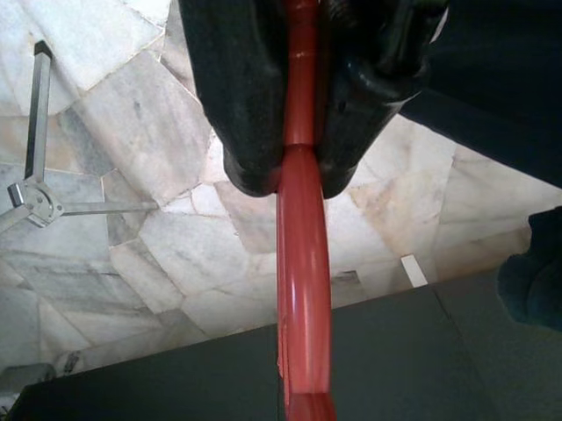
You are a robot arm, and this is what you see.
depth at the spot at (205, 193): 87.7 cm.
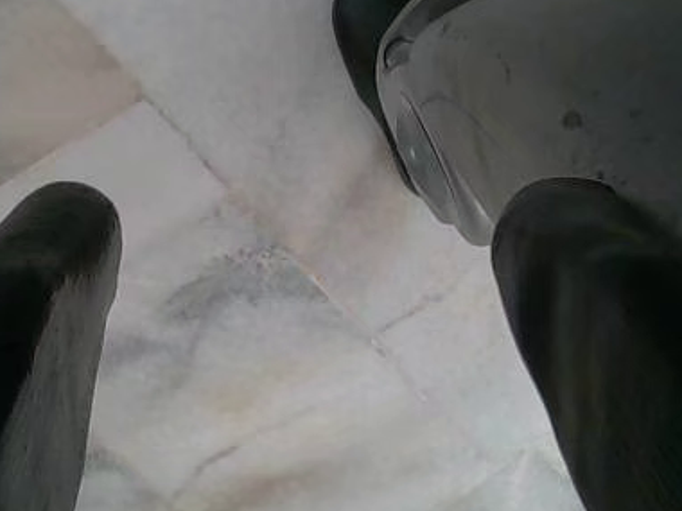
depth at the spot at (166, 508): 71.0 cm.
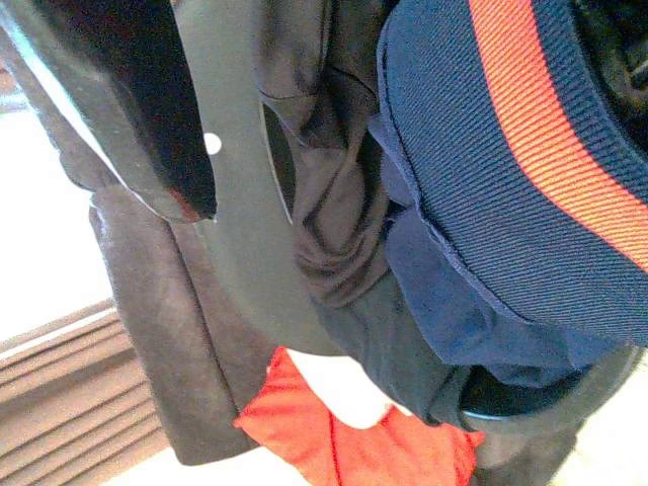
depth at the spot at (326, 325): 32.5 cm.
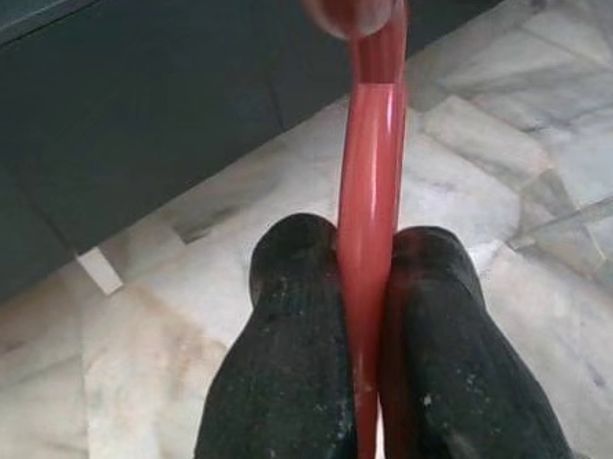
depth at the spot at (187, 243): 96.9 cm.
